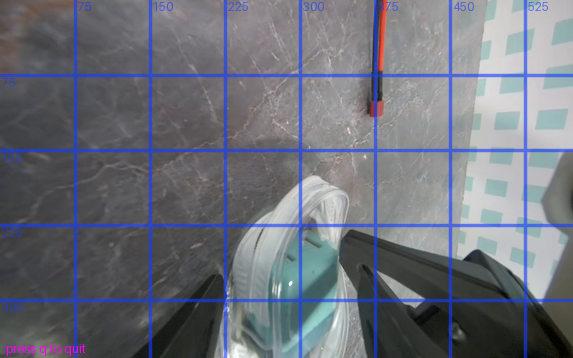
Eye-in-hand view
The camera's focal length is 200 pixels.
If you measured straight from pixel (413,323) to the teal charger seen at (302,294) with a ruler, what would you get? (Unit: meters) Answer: Around 0.047 metres
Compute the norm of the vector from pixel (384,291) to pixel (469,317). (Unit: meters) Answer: Around 0.047 metres
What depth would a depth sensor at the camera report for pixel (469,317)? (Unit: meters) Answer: Around 0.090 metres
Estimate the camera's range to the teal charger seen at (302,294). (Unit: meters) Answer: Around 0.097 metres
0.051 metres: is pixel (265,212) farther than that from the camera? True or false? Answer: True
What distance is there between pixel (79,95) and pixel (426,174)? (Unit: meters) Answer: Around 0.308 metres
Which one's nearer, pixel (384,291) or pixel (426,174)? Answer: Pixel (384,291)
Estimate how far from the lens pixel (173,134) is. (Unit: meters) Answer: Around 0.078 metres
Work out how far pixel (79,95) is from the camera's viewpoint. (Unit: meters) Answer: Around 0.061 metres
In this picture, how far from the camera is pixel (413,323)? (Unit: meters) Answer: Around 0.066 metres
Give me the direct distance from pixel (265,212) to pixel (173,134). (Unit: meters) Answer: Around 0.057 metres
